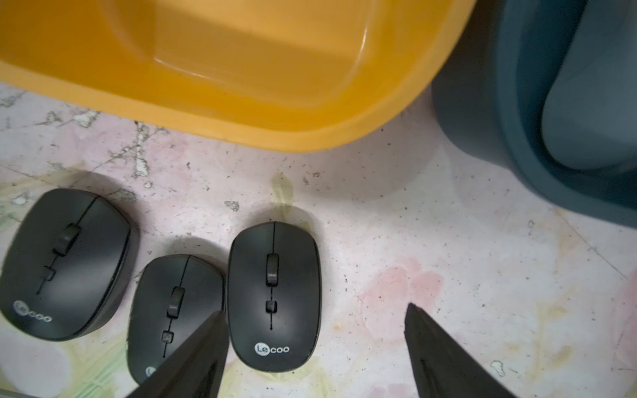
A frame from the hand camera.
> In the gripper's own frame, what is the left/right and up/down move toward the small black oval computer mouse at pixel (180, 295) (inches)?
It's 3.2 inches left and 0.8 inches down in the gripper's frame.
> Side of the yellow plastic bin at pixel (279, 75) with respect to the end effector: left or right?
I'd say left.
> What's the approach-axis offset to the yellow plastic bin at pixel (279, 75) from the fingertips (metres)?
Around 0.072 metres forward.
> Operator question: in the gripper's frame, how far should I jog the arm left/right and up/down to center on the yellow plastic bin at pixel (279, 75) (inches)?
To line the gripper up with the yellow plastic bin at pixel (279, 75) in its own frame, it should move 0.8 inches left and 3.5 inches up.
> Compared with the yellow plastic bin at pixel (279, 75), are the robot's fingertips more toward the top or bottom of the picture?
The robot's fingertips are closer to the bottom edge than the yellow plastic bin at pixel (279, 75).
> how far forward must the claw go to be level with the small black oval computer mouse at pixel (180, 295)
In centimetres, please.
I'd say 3.2 centimetres.
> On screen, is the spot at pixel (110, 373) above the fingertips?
No.
